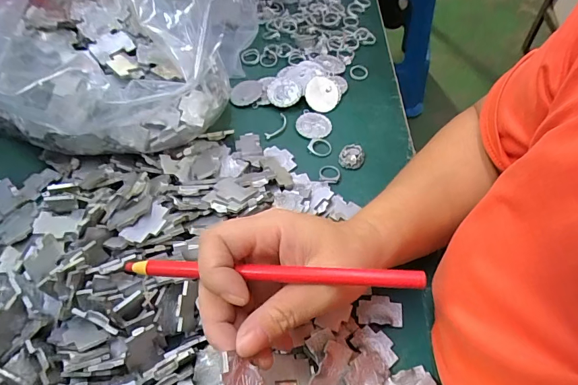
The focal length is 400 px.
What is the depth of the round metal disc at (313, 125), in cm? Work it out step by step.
Edge pixels: (295, 125), (332, 125)
Actual size ≈ 3.9 cm
Apparent size = 332 − 295 = 37 px
Depth = focal length × actual size / apparent size = 400 × 3.9 / 37 = 42.2 cm
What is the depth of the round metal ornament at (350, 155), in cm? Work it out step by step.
Edge pixels: (338, 157), (365, 157)
Actual size ≈ 2.7 cm
Apparent size = 365 − 338 = 27 px
Depth = focal length × actual size / apparent size = 400 × 2.7 / 27 = 40.0 cm
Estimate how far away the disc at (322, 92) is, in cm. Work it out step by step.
Edge pixels: (322, 76), (322, 113)
Actual size ≈ 4.0 cm
Apparent size = 113 − 76 = 37 px
Depth = focal length × actual size / apparent size = 400 × 4.0 / 37 = 43.2 cm
